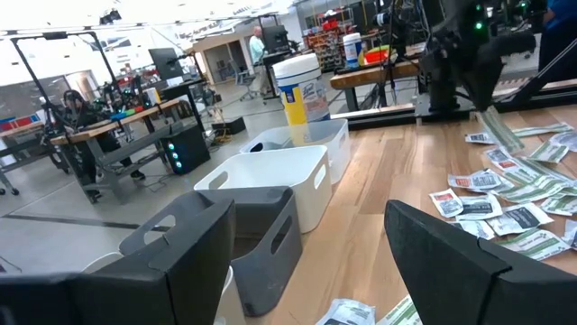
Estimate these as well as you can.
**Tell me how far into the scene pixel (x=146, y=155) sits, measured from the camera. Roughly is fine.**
3.7 metres

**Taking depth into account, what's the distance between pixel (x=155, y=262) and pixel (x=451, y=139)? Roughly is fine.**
0.6 metres

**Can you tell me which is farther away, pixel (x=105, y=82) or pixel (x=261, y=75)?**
pixel (x=261, y=75)

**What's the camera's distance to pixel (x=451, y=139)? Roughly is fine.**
0.6 metres

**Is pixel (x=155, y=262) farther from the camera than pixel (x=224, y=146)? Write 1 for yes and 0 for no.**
0

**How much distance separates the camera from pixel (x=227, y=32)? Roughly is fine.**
5.4 metres

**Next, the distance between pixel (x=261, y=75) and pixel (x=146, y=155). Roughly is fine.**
2.8 metres

